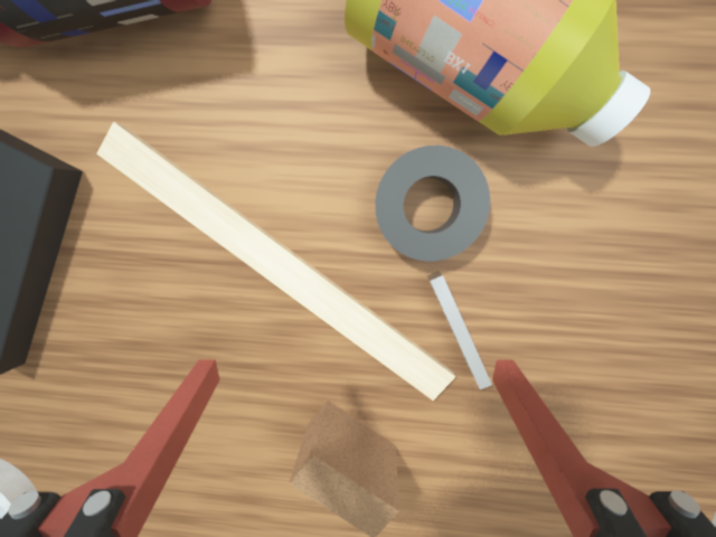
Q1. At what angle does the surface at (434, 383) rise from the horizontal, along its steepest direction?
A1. 0°

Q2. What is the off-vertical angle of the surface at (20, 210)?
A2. 90°

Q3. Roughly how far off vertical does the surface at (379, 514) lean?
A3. 90°

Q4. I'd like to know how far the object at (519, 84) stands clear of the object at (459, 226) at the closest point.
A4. 0.6 inches

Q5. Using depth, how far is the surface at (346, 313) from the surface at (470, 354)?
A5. 3.3 inches

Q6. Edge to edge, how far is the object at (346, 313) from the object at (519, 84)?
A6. 4.6 inches

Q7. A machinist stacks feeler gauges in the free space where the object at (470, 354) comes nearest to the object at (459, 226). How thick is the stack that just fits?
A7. 0.4 inches

